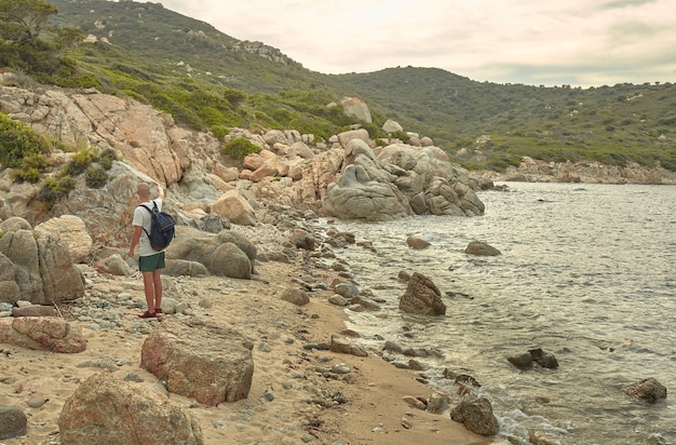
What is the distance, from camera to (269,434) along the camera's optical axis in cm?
679

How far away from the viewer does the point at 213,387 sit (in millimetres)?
7129

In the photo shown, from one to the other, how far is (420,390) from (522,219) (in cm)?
3374

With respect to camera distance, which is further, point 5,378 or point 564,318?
point 564,318

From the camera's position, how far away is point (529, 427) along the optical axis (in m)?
8.34

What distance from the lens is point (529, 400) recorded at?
938 centimetres

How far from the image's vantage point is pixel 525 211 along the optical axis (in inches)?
1858

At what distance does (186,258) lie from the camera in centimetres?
1563

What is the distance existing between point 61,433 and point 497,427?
645 cm

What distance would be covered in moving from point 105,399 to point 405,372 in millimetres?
6788

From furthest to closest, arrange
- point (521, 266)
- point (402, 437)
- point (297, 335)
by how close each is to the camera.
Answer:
1. point (521, 266)
2. point (297, 335)
3. point (402, 437)

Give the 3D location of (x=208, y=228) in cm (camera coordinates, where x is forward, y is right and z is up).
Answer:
(2159, -564, -26)

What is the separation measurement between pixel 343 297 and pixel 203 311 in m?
5.65

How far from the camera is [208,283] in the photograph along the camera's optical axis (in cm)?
1416

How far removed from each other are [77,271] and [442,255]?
60.2 ft

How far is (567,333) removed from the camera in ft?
44.0

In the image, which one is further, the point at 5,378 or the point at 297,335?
the point at 297,335

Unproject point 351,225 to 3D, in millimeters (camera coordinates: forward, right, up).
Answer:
(36281, 991, -198)

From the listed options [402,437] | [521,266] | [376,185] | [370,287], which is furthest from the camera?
[376,185]

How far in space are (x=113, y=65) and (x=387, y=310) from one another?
63.7 meters

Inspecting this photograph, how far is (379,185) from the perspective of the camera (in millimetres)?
41594

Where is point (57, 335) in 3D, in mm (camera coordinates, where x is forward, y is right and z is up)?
(7406, -4202, -1692)

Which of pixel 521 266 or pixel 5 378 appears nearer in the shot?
pixel 5 378
